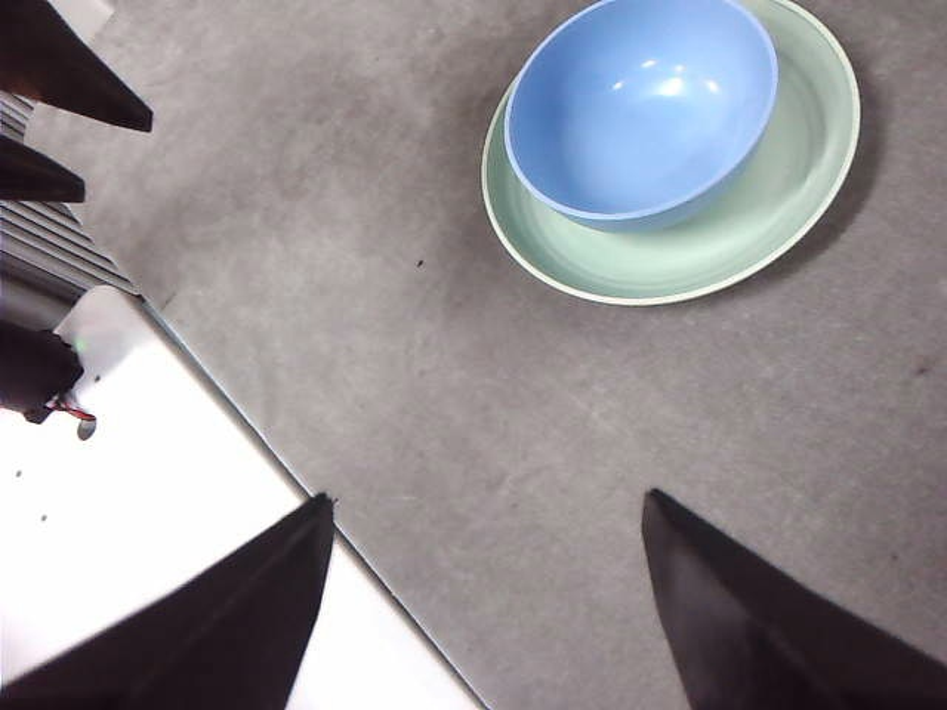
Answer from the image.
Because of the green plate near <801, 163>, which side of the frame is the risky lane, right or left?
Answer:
right
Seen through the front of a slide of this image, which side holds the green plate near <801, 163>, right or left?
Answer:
right
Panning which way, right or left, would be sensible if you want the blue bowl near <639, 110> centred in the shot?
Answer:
right
